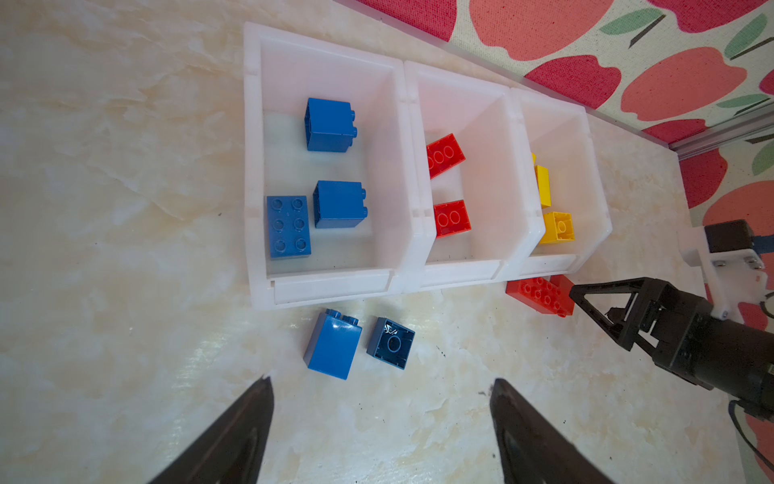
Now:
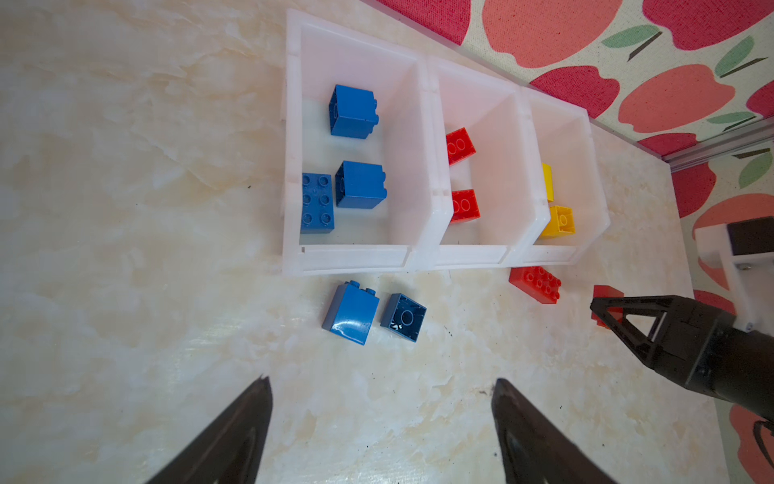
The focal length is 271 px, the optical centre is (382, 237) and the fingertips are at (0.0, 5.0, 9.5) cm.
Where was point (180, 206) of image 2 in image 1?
[144, 241]
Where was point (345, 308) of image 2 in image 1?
[325, 339]
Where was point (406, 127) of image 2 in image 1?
[387, 138]
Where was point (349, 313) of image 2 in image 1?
[330, 344]
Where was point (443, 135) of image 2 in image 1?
[424, 149]
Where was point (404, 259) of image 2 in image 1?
[386, 283]
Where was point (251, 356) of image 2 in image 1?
[227, 396]
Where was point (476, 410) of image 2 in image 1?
[473, 433]
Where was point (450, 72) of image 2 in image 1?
[431, 78]
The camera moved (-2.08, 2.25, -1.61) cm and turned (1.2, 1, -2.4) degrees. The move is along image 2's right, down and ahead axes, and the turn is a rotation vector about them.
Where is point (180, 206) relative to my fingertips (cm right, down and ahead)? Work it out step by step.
Match in image 1: (144, 241)
Lens distortion: small
With the camera's turn undone = (144, 241) rotated by (-1.2, -1, 2.4) degrees = (135, 237)
Parallax in x = 135 - 180 = -45 px
Pixels from centre = 135 - 382 = -247 px
Depth = (focal length · move right - pixels from centre · move ahead) / parallax = (271 · (-2.08) - (-247) · (-1.61)) / (-45) = (-563.68 - 397.67) / (-45) = -961.35 / (-45) = 21.4 cm
Right of the camera ≈ -16.0 cm
Down from the camera ≈ -2.3 cm
Offset = (right, down, depth) - fingertips = (-16.0, -2.3, 21.4) - (0.0, 5.0, 9.5) = (-16.0, -7.3, 11.9) cm
Between the fingers? no
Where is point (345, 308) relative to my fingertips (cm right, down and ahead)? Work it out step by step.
Match in image 1: (325, 339)
Lens distortion: small
With the camera's turn undone = (325, 339) rotated by (-1.2, -1, 2.4) degrees = (315, 343)
Parallax in y = 343 - 308 = 35 px
Pixels from centre = 343 - 237 = 106 px
Depth = (focal length · move down - pixels from centre · move ahead) / parallax = (271 · 2.25 - 106 · (-1.61)) / 35 = (609.75 - (-170.66)) / 35 = 780.41 / 35 = 22.3 cm
Right of the camera ≈ -3.0 cm
Down from the camera ≈ 5.4 cm
Offset = (right, down, depth) - fingertips = (-3.0, 5.4, 22.3) - (0.0, 5.0, 9.5) = (-3.0, 0.4, 12.8) cm
Between the fingers? no
